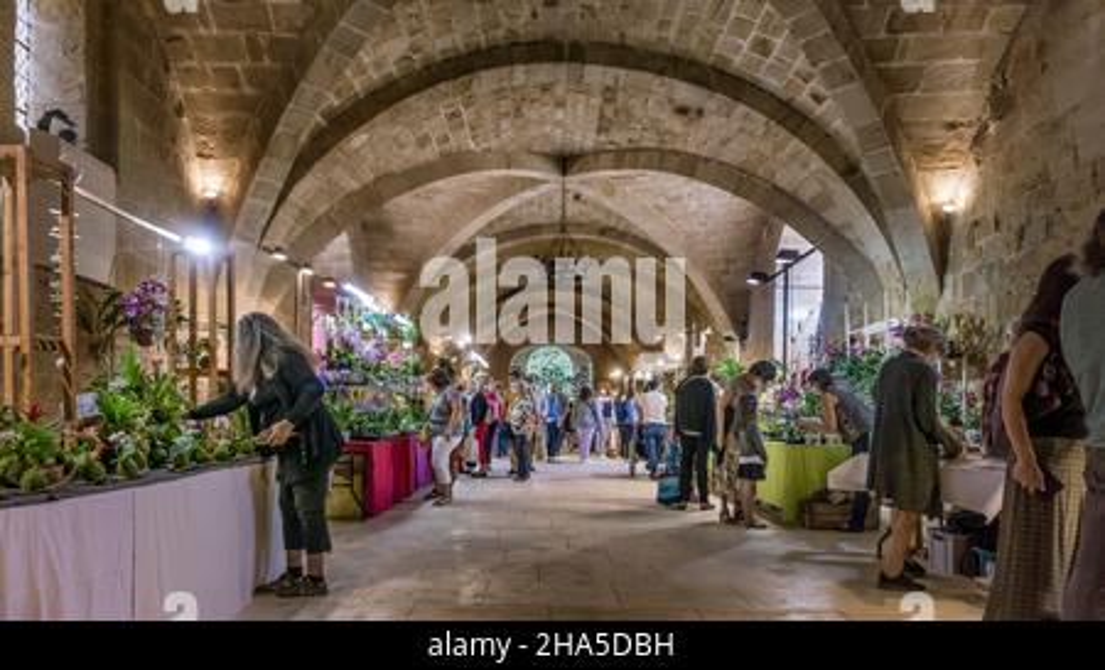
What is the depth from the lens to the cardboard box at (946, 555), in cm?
527.9
